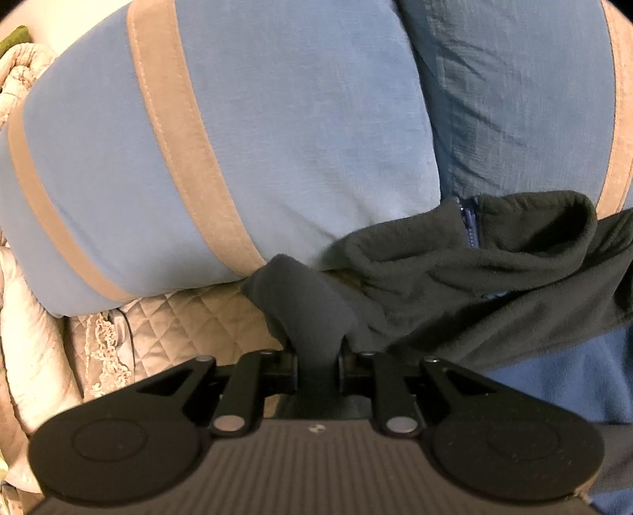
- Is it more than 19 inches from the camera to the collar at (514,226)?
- nope
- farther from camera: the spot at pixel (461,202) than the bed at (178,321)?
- nope
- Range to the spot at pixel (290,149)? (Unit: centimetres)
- 21.7 centimetres
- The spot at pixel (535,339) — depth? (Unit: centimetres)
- 15.3 centimetres
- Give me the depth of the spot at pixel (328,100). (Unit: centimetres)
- 19.5 centimetres
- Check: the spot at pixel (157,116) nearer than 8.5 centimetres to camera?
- nope
